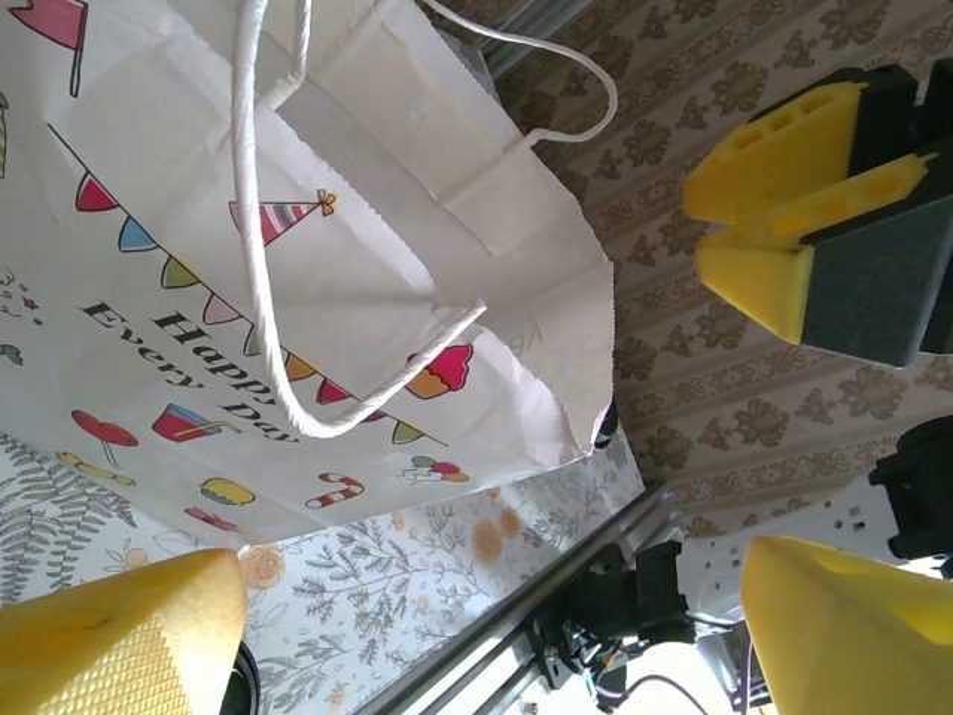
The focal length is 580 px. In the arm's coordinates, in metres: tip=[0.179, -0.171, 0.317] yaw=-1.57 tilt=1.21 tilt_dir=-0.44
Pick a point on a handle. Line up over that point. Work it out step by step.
Handle: at (261, 298)
Going straight down, the gripper lands at: (10, 673)
Gap right in the image ≈ -0.047 m, ignoring height (the point only appears right of the landing spot because of the viewpoint)
Gap up in the image ≈ 0.029 m
Image right, in the arm's axes = (cos(yaw), sin(yaw)) = (cos(-1.57), sin(-1.57)) = (0.001, -1.000)
Image up, in the arm's axes = (-sin(yaw), cos(yaw)) = (1.000, 0.001)
Move = gap right · image right + gap up · image up = -0.047 · (0.001, -1.000) + 0.029 · (1.000, 0.001) = (0.029, 0.047) m
Target = tip + move = (0.179, -0.171) + (0.029, 0.047) = (0.208, -0.124) m
Distance to move = √(0.029² + 0.047²) = 0.055 m
Lined up already (within 0.02 m)? 0.055 ≥ 0.02, so no
